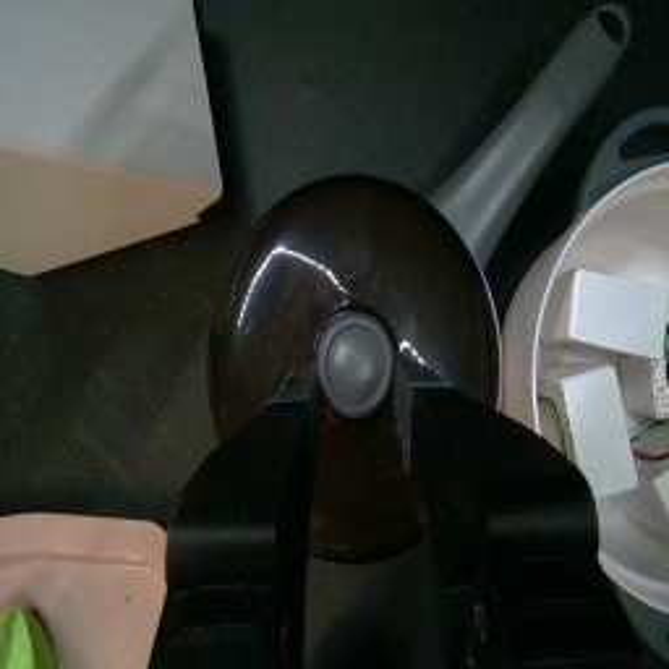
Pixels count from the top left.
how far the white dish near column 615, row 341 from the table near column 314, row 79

Roughly 5.8 inches

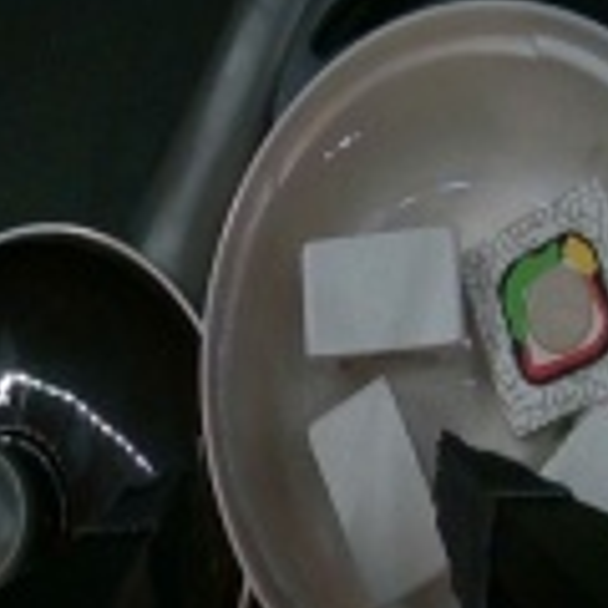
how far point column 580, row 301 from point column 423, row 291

Roughly 1.3 inches

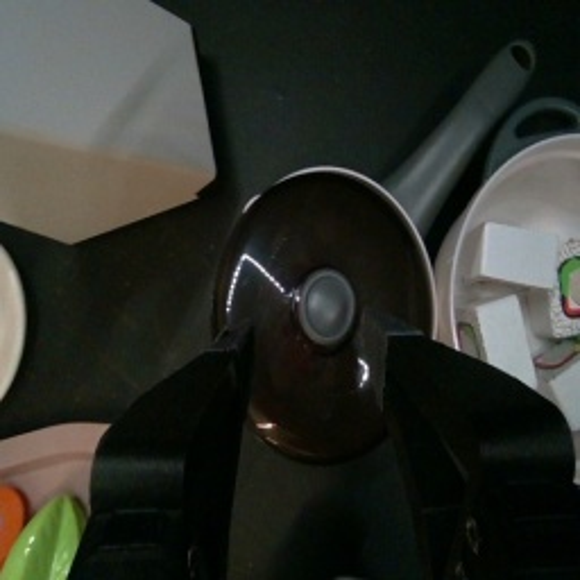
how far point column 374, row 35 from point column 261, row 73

Roughly 2.7 inches

